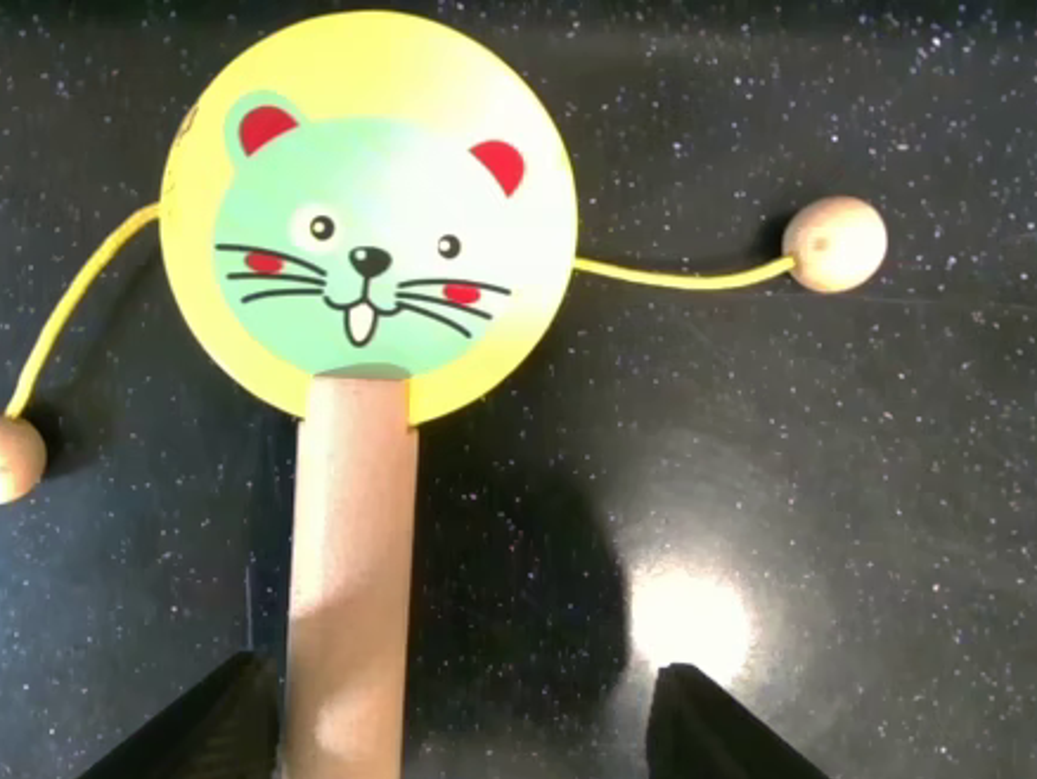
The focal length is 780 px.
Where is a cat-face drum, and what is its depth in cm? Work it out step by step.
Location: (368, 197)
Opposite edges: (164, 217), (574, 217)
Apparent size = 574 - 164 = 410 px
True size: about 5.4 cm
Distance = focal length * true size / apparent size = 780 * 5.4 / 410 = 10.3 cm
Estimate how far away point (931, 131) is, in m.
0.106
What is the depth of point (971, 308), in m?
0.110
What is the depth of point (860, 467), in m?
0.114
